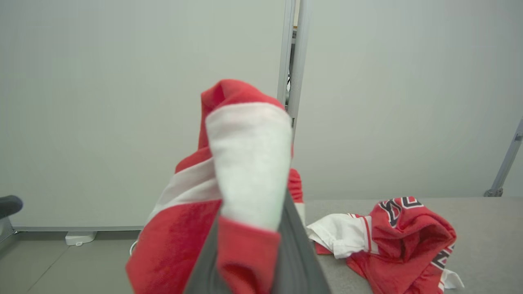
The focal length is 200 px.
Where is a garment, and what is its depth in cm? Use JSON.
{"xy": [394, 242], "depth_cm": 25.7}
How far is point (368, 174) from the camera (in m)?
0.804
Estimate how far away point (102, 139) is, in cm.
62.1
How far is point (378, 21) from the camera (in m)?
0.606
